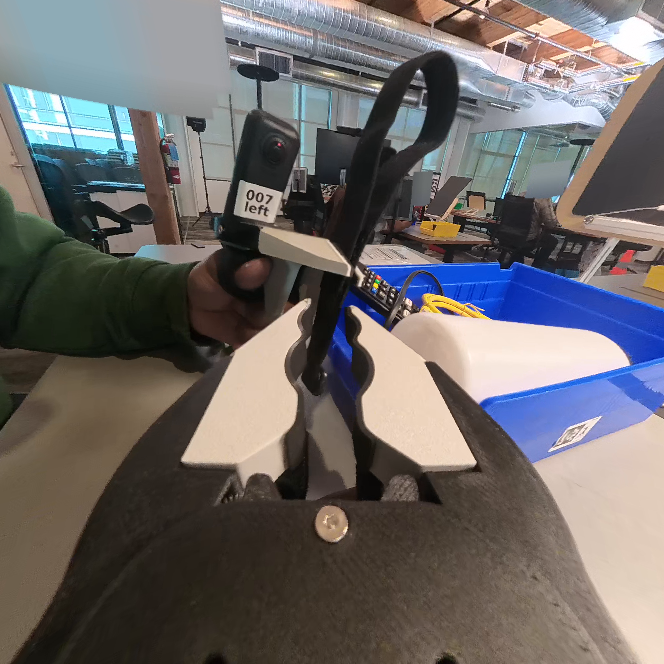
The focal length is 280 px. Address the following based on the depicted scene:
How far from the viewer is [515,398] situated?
130 mm

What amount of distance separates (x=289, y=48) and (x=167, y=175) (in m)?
3.490

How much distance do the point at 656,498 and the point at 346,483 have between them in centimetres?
22.7

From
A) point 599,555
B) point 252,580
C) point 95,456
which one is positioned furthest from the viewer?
point 95,456

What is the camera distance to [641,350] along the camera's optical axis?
272 mm

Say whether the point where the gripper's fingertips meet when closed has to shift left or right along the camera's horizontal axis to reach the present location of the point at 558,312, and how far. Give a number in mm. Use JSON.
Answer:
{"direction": "right", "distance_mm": 276}

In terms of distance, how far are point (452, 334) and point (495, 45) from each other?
6.904 meters

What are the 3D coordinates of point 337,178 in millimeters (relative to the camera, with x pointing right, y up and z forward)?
(93, 2676, 4849)

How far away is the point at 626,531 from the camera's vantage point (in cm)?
18.0

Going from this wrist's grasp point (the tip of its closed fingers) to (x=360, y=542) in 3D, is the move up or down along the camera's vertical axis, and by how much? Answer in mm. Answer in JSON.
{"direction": "down", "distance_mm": 52}

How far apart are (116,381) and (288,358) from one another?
257 mm

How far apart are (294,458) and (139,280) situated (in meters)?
0.294

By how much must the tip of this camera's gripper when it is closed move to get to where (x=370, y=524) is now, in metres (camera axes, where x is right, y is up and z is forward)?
(0.008, -0.050, -0.102)

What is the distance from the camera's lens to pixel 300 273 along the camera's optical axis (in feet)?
0.702

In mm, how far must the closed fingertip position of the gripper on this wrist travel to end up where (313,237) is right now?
39

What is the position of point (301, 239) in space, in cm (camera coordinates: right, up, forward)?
(-1.7, 5.3, 15.8)

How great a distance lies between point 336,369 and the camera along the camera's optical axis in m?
0.262

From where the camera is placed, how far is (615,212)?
0.397 metres

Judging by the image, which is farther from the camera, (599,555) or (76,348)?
(76,348)

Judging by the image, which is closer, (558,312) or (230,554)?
(230,554)

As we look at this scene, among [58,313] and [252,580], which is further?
[58,313]

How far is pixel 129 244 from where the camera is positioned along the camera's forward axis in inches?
131.05

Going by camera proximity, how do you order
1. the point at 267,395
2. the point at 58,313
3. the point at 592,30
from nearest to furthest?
the point at 267,395
the point at 58,313
the point at 592,30

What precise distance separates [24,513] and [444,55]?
0.322 metres

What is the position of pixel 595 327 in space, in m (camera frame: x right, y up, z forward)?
(0.288, 0.005, 0.305)

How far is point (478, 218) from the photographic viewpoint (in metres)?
4.203

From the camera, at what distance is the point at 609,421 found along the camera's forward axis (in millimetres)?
224
